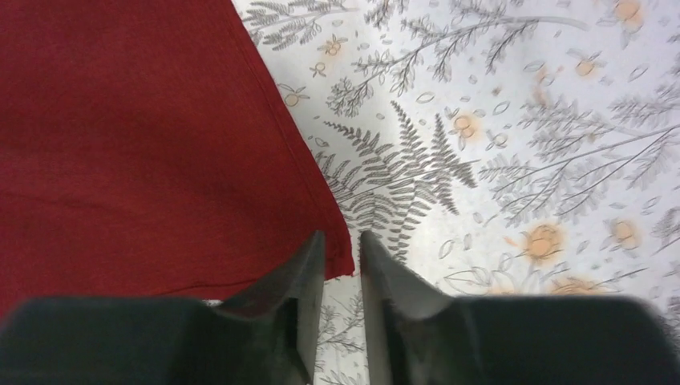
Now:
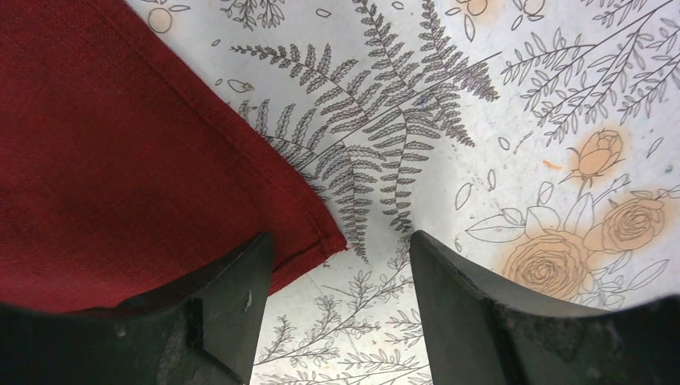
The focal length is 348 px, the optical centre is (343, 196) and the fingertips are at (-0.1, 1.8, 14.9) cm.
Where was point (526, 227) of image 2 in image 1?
[490, 287]
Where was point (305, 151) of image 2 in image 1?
[348, 190]
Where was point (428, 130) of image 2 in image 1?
[428, 197]
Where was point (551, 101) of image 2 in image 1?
[509, 197]
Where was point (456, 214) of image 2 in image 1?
[439, 262]
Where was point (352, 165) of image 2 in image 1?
[375, 207]
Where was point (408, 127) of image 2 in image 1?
[416, 191]
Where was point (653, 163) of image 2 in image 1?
[583, 259]
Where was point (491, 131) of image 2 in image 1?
[470, 207]
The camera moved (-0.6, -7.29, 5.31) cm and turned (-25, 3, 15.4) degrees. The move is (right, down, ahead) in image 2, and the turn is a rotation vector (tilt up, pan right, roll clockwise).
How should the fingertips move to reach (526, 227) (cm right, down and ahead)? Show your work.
In image 1: (490, 287)
Lens distortion: small
With the camera's turn undone = (490, 287) rotated by (25, -3, -15.4) degrees = (468, 94)
Disparity in y = 94 - 227 = -133 px
Pixels from centre = 94 - 196 = -102 px
Depth = (focal length * move down - pixels from centre * move ahead) / disparity = (348 * (-7.29) - (-102) * 5.31) / (-133) = (-2536.92 - (-541.62)) / (-133) = -1995.3 / (-133) = 15.0 cm
Right of the camera = (x - centre x) * depth / focal length = (526 - 343) * 15.0 / 348 = 7.9 cm
Down from the camera = (y - centre y) * depth / focal length = (227 - 196) * 15.0 / 348 = 1.3 cm
From the fingertips = (right, down, depth) - fingertips = (7.9, 1.3, 15.0) - (-0.1, 1.8, 14.9) = (8.0, -0.5, 0.1) cm
If I closed now, would that point be between the fingertips? no
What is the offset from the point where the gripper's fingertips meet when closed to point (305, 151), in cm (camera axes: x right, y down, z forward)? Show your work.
In image 1: (348, 190)
Lens distortion: small
With the camera's turn undone = (348, 190) rotated by (25, -3, -15.4) degrees = (305, 30)
Disparity in y = 30 - 151 = -121 px
Pixels from centre = 30 - 196 = -166 px
Depth = (focal length * move down - pixels from centre * move ahead) / disparity = (348 * (-7.29) - (-166) * 5.31) / (-121) = (-2536.92 - (-881.46)) / (-121) = -1655.46 / (-121) = 13.7 cm
Right of the camera = (x - centre x) * depth / focal length = (305 - 343) * 13.7 / 348 = -1.5 cm
Down from the camera = (y - centre y) * depth / focal length = (151 - 196) * 13.7 / 348 = -1.8 cm
From the fingertips = (right, down, depth) - fingertips = (-1.5, -1.8, 13.7) - (-0.1, 1.8, 14.9) = (-1.4, -3.6, -1.2) cm
If I closed now, would that point be between the fingertips? no
